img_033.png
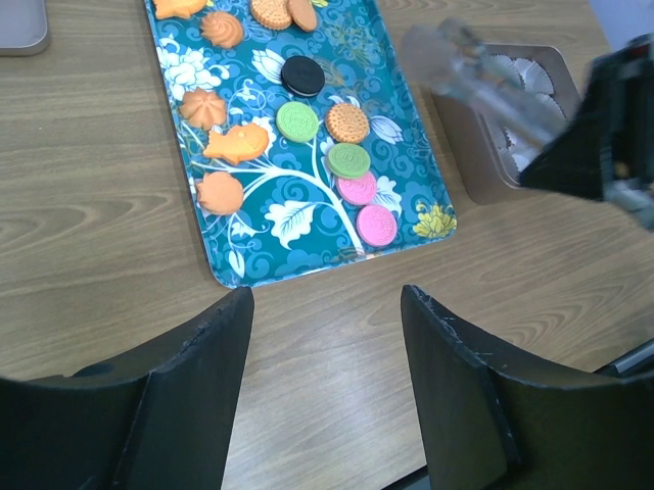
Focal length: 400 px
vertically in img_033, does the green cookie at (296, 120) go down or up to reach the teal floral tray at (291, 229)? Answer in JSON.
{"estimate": "down"}
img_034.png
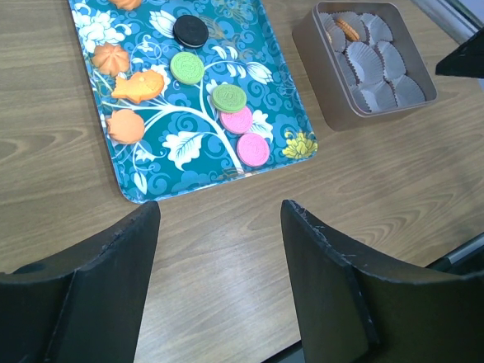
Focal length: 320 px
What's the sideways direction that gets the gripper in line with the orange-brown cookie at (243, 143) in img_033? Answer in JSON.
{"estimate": "left"}
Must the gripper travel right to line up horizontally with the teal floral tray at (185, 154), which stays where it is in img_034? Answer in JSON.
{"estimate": false}
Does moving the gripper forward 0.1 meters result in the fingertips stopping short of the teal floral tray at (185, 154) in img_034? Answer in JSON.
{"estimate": true}
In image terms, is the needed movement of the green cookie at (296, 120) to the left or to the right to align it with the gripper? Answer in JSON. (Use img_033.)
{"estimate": "right"}
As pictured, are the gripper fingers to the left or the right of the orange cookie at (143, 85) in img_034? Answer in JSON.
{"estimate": "right"}
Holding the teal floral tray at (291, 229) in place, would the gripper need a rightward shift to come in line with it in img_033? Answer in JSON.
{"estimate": false}
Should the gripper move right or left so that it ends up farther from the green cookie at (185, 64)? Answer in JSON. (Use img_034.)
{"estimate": "right"}
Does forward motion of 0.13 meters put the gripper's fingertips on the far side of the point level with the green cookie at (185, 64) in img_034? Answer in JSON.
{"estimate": false}
